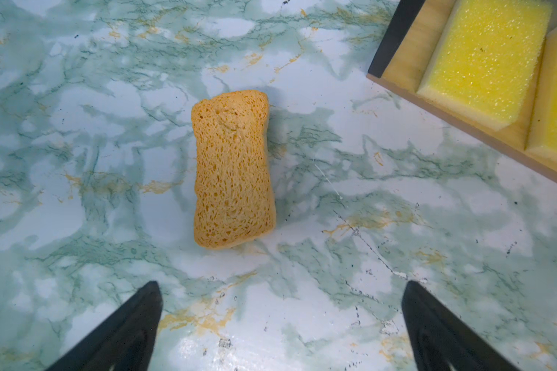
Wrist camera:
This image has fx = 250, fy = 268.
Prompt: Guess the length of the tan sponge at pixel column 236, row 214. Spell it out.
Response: Four inches.

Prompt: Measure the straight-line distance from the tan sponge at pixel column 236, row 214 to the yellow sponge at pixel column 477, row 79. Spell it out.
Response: Eight inches.

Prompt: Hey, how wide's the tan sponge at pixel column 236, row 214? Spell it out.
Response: Two inches.

